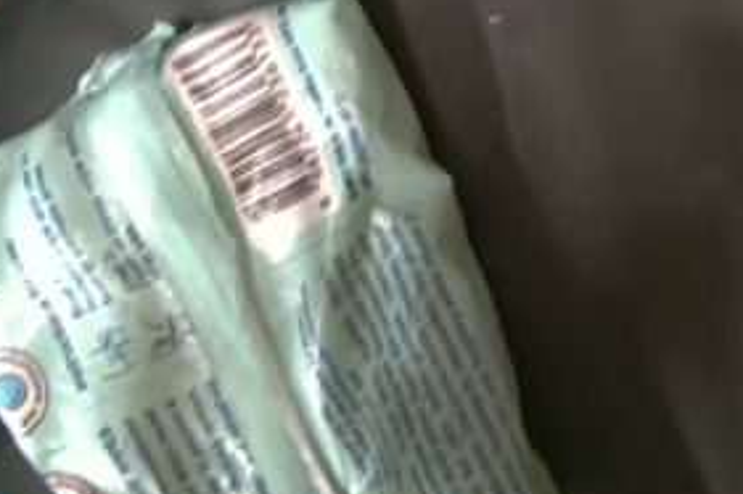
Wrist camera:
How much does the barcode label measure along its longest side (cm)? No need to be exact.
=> 3 cm.
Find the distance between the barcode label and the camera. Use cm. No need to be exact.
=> 11 cm.
